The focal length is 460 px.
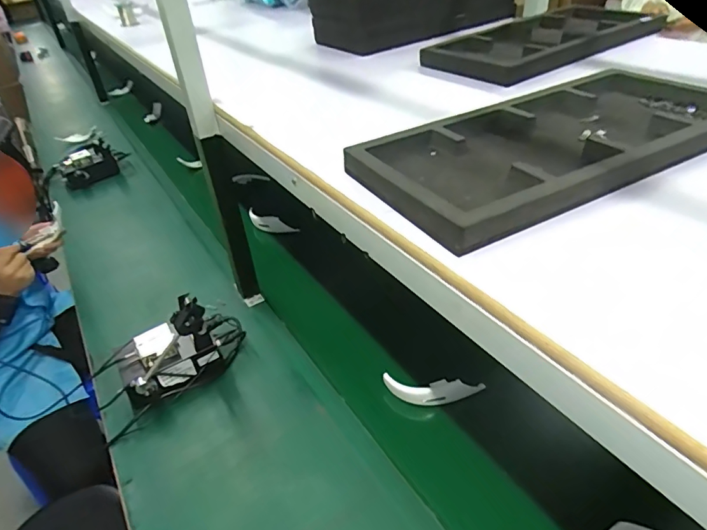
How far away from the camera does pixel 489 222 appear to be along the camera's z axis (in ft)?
1.367

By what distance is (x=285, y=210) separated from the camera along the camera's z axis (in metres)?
1.304

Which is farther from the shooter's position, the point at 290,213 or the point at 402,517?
the point at 290,213

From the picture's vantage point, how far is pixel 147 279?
1.337 m

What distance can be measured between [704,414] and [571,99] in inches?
16.66

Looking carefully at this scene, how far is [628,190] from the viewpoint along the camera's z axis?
535 millimetres

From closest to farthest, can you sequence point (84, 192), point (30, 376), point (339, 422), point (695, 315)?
point (695, 315)
point (339, 422)
point (30, 376)
point (84, 192)

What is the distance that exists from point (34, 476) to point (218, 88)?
105.4 centimetres

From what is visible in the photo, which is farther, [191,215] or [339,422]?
[191,215]

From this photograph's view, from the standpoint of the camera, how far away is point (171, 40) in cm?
83.5

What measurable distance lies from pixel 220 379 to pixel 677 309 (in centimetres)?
73.8

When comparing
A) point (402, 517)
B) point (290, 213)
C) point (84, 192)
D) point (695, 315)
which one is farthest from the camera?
point (84, 192)

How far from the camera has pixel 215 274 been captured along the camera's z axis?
1.312 metres

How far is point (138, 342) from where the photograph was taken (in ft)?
2.831

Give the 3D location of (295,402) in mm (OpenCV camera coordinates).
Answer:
(-111, 259, 856)

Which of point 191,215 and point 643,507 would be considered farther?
point 191,215

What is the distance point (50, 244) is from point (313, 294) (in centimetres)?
68.2

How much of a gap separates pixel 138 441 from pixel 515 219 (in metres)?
0.734

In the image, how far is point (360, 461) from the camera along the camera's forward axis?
2.450 feet

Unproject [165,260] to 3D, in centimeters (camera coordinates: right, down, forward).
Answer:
(-58.9, -1.5, 140.3)

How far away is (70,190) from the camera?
5.452 feet

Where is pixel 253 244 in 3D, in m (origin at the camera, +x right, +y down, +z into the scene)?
(-0.301, -0.060, 1.352)

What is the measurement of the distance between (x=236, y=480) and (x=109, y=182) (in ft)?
4.322
